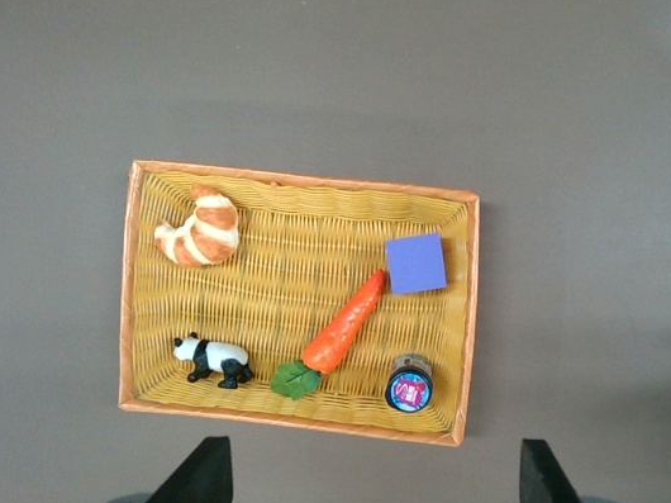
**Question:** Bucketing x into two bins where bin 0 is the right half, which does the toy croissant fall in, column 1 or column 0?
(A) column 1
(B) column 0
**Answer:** A

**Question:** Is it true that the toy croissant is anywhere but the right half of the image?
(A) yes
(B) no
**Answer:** A

